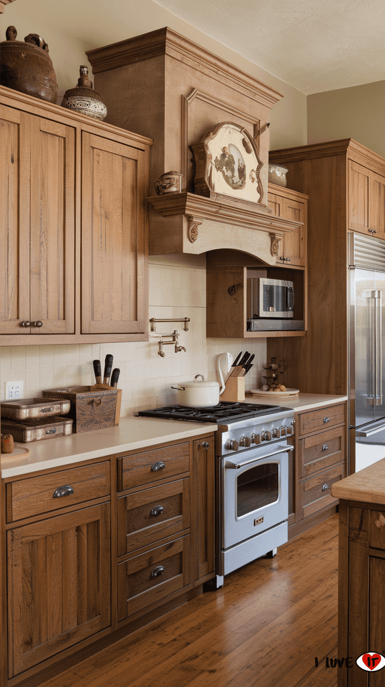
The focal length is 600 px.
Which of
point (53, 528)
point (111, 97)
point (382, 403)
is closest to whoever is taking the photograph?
point (53, 528)

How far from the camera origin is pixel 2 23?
2.82 meters

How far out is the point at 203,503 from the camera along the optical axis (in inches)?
121

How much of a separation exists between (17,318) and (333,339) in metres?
2.79

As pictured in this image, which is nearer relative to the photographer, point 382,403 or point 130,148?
point 130,148

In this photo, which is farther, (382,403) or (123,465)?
(382,403)

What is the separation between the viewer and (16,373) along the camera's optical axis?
280 centimetres

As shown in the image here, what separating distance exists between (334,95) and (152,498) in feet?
13.5

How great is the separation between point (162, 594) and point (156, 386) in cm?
127

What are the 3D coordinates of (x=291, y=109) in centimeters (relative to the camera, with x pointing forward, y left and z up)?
(520, -85, 202)

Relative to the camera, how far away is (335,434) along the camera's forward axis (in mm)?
4399

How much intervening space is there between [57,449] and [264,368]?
266 centimetres

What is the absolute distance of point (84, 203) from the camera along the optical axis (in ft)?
9.16

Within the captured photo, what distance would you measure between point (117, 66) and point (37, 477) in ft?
7.52

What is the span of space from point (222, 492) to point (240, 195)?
5.70 feet

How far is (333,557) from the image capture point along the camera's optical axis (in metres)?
3.66

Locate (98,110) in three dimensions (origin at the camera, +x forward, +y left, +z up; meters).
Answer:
(2.92, 0.45, 1.13)

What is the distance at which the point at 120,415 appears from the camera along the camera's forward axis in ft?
11.2

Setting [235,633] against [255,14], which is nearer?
[235,633]

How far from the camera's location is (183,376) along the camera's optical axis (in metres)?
3.92

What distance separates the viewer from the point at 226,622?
283cm

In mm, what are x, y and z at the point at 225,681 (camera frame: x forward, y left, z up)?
(2356, -130, -1329)

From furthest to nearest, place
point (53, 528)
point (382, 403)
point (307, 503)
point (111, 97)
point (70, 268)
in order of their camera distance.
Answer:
point (382, 403) → point (307, 503) → point (111, 97) → point (70, 268) → point (53, 528)
